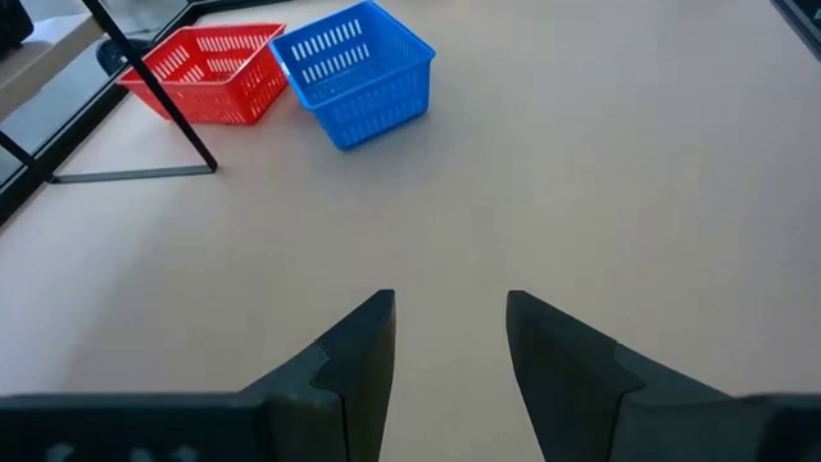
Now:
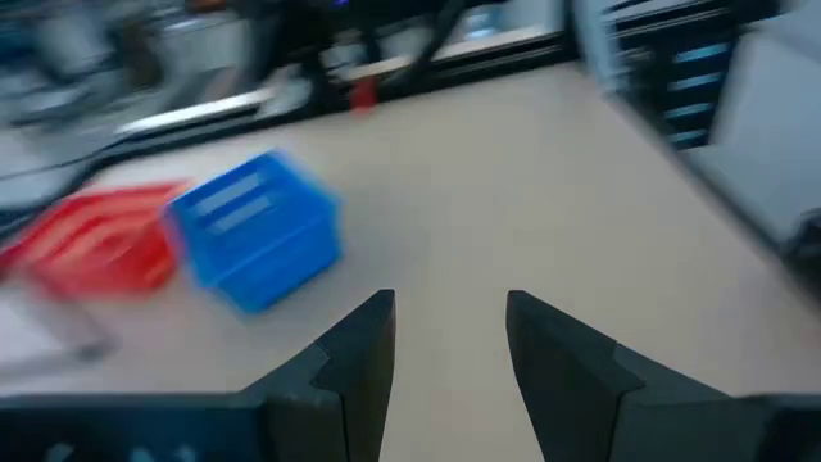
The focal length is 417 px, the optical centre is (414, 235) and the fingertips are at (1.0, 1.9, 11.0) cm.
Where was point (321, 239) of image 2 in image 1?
[416, 86]
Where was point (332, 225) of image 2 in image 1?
[425, 75]
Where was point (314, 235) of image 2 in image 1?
[411, 80]
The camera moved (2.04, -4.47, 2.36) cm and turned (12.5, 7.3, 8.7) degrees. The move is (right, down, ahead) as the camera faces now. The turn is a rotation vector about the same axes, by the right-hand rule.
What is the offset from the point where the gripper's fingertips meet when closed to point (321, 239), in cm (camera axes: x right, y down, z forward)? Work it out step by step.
Match in image 1: (416, 86)
Lens distortion: small
With the camera's turn undone = (416, 86) rotated by (-12.5, -7.3, -8.7) degrees = (349, 187)
Parallax in y = 187 - 239 = -52 px
Pixels from centre = 187 - 235 = -48 px
Depth = (focal length × move down - pixels from centre × move ahead) / parallax = (417 × (-4.47) - (-48) × 2.36) / (-52) = (-1863.99 - (-113.28)) / (-52) = -1750.71 / (-52) = 33.7 cm
Right of the camera = (x - centre x) × depth / focal length = (321 - 414) × 33.7 / 417 = -7.5 cm
Down from the camera = (y - centre y) × depth / focal length = (239 - 235) × 33.7 / 417 = 0.3 cm
Offset = (right, down, depth) - fingertips = (-7.5, 0.3, 33.7) - (1.0, 1.9, 11.0) = (-8.5, -1.6, 22.7) cm
If I closed now, would that point be between the fingertips? no
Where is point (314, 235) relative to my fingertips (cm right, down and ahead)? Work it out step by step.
Match in image 1: (411, 80)
Lens distortion: small
With the camera's turn undone = (411, 80) rotated by (-12.5, -7.3, -8.7) degrees = (343, 182)
Parallax in y = 182 - 235 = -53 px
Pixels from centre = 182 - 235 = -53 px
Depth = (focal length × move down - pixels from centre × move ahead) / parallax = (417 × (-4.47) - (-53) × 2.36) / (-53) = (-1863.99 - (-125.08)) / (-53) = -1738.91 / (-53) = 32.8 cm
Right of the camera = (x - centre x) × depth / focal length = (314 - 414) × 32.8 / 417 = -7.9 cm
Down from the camera = (y - centre y) × depth / focal length = (235 - 235) × 32.8 / 417 = 0.0 cm
Offset = (right, down, depth) - fingertips = (-7.9, 0.0, 32.8) - (1.0, 1.9, 11.0) = (-8.9, -1.9, 21.8) cm
If I closed now, would that point be between the fingertips? no
